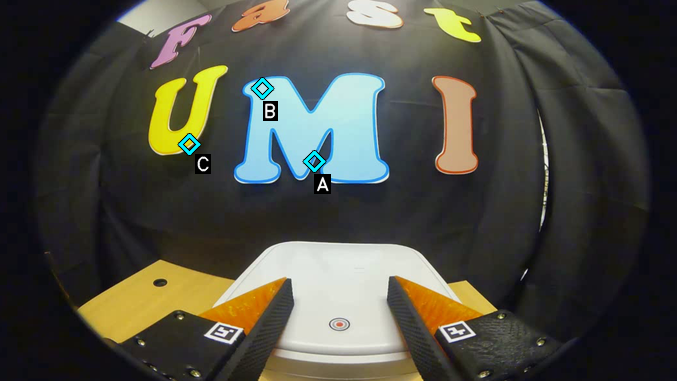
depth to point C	16.7 inches
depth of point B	16.3 inches
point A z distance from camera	16.8 inches
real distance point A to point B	9.7 inches
